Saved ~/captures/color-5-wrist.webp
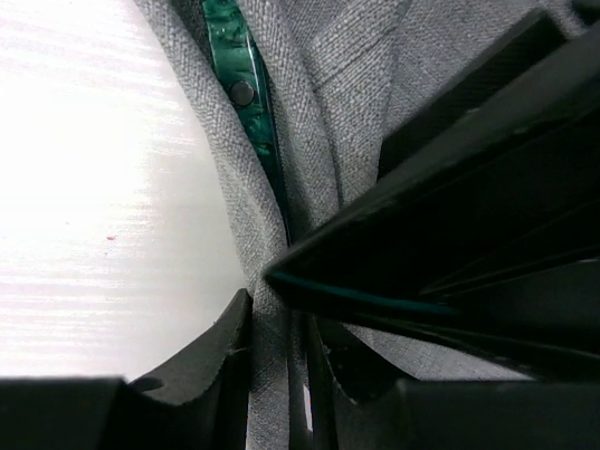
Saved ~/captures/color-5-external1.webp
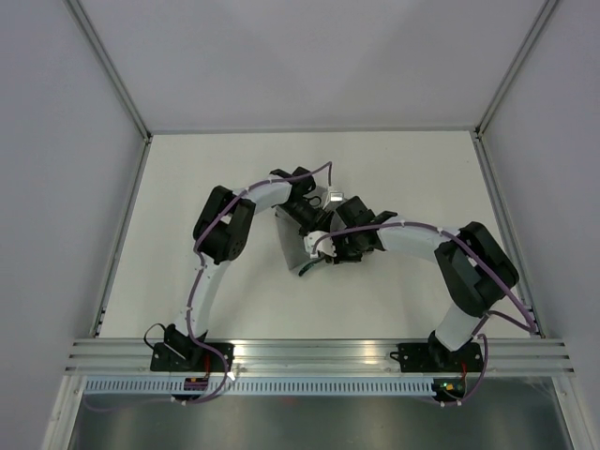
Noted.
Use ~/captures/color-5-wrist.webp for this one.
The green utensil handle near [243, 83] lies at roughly 12.4 cm from the camera.
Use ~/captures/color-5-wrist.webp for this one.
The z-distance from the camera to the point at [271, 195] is 12.6 cm.
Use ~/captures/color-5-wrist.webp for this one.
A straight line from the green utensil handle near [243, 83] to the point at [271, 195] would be 3.2 cm long.
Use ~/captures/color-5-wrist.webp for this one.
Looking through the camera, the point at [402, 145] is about 12.7 cm away.
